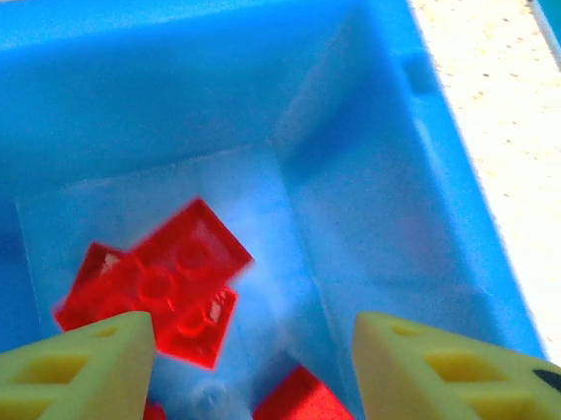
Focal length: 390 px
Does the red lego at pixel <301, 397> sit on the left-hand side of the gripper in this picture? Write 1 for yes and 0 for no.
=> 0
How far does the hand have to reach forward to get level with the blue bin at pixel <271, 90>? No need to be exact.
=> 7 cm
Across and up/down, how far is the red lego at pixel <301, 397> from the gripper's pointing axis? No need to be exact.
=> right: 2 cm, down: 7 cm
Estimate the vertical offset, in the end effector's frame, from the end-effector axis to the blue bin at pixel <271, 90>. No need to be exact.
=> up: 4 cm
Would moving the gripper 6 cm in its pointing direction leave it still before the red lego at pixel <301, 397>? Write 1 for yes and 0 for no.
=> 0
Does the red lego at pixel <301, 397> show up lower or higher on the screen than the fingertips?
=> lower
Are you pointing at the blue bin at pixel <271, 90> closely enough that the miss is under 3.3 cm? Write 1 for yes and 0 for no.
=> 0
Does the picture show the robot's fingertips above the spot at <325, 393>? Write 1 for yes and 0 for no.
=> 1
